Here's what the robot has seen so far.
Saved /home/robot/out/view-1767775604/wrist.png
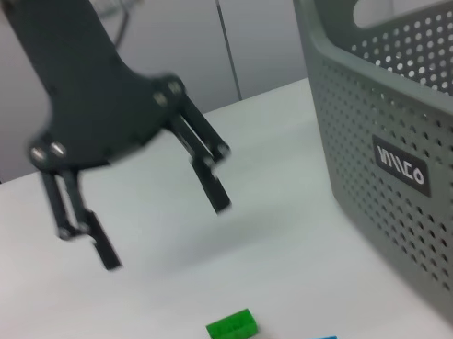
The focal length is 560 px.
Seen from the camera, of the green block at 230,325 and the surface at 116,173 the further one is the surface at 116,173.
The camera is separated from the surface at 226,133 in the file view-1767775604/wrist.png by 65.4 cm.
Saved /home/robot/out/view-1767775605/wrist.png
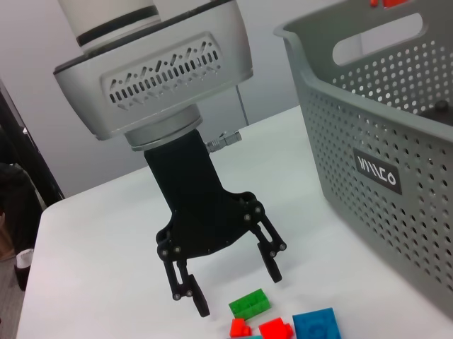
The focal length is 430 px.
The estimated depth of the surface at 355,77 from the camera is 46.3 cm.
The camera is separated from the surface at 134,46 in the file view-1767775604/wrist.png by 78.4 cm.
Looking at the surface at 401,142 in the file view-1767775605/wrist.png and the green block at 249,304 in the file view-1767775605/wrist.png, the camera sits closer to the surface at 401,142 in the file view-1767775605/wrist.png.
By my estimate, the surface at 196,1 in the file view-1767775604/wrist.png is 77.2 cm from the camera.
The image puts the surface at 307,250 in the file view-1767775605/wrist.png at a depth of 40.6 cm.
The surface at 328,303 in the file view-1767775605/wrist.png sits 34.4 cm from the camera.
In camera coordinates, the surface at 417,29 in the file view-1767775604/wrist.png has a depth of 47.8 cm.
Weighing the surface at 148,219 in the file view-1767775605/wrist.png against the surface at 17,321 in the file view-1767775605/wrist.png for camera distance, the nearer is the surface at 148,219 in the file view-1767775605/wrist.png.
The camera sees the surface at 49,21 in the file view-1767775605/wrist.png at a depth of 70.9 cm.
